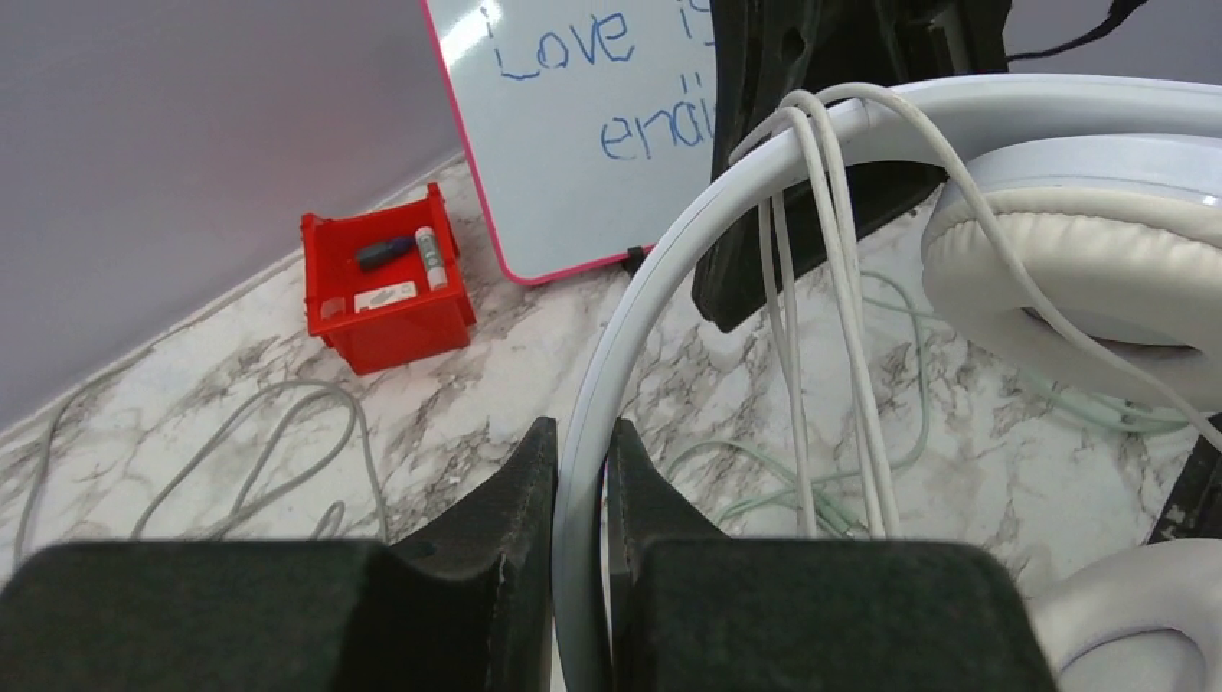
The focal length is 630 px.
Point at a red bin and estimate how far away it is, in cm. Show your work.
Pixel: (397, 325)
Endpoints: (302, 303), (457, 263)
Size in the image = sqrt((457 - 302)^2 + (303 - 263)^2) = 160 px
True size: about 12.5 cm
Distance from the camera = focal length * true size / size in the image = 630 * 12.5 / 160 = 49.2 cm
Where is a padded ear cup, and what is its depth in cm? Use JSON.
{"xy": [1074, 274], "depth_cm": 11.9}
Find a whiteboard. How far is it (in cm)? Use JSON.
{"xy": [577, 130], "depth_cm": 54.5}
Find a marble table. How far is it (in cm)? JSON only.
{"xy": [476, 375], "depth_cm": 53.5}
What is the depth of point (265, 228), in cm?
60.5
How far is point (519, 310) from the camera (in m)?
0.574
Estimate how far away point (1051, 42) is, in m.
0.611
